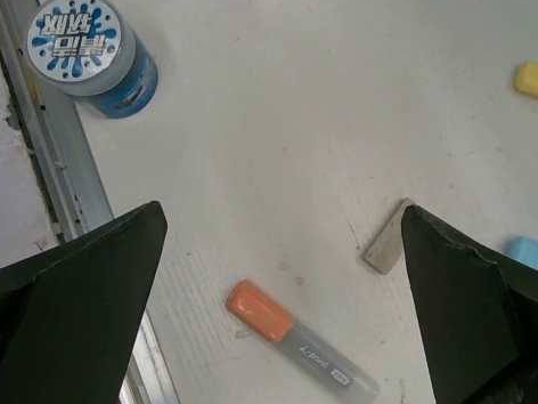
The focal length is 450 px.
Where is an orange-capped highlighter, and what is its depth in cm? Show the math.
Position in the image: (299, 344)
Endpoints: (232, 290), (372, 402)
Span in pixels = sqrt((372 - 232)**2 + (402 - 290)**2) = 179 px
Real span ~ 11.8 cm
Distance from the camera = focal length * real span / span in pixels = 450 * 11.8 / 179 = 29.7 cm
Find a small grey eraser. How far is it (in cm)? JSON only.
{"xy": [386, 239], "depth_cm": 31.3}
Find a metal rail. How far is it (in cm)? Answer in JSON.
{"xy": [41, 153], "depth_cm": 33.4}
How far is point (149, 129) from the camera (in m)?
0.337
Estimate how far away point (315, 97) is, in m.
0.344
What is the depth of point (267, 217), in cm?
32.5
